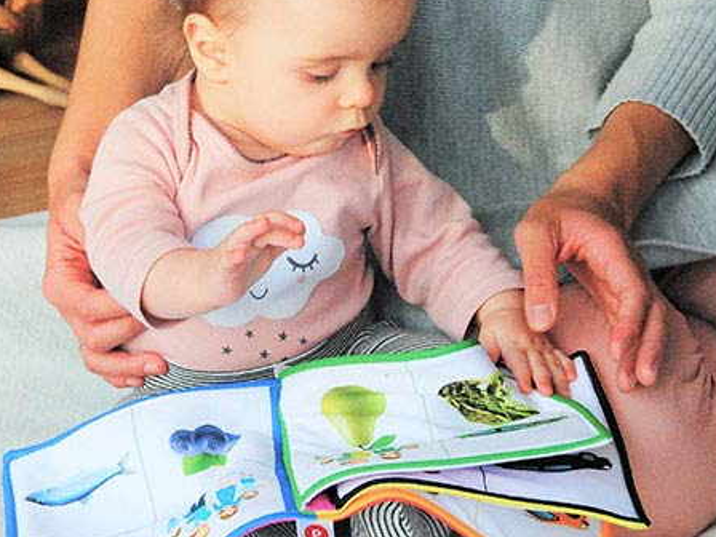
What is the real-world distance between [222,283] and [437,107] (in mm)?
404

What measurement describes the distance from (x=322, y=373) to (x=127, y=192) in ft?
0.65

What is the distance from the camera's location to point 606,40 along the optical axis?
1317 mm

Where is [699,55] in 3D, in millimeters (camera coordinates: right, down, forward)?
(287, -180, 1239)

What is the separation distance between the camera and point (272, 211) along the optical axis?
3.45 feet

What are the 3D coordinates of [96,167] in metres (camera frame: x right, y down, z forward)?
(-0.20, -0.08, 1.12)

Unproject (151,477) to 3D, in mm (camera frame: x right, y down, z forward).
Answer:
(-147, 148, 1034)

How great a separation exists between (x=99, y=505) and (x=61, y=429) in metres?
0.20

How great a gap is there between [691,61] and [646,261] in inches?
6.9

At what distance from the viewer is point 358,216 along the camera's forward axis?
3.76 feet

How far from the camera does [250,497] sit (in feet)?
3.21

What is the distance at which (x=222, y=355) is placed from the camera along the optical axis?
3.68 ft

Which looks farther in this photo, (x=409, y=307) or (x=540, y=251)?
(x=409, y=307)

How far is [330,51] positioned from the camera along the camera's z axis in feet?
3.37

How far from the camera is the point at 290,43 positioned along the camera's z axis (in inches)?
40.6

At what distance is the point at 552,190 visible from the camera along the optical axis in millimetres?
1154

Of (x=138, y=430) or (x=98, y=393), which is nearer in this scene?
(x=138, y=430)

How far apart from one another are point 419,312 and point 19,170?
3.39 ft

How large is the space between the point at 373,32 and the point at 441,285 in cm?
23

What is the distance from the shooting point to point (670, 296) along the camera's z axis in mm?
1299
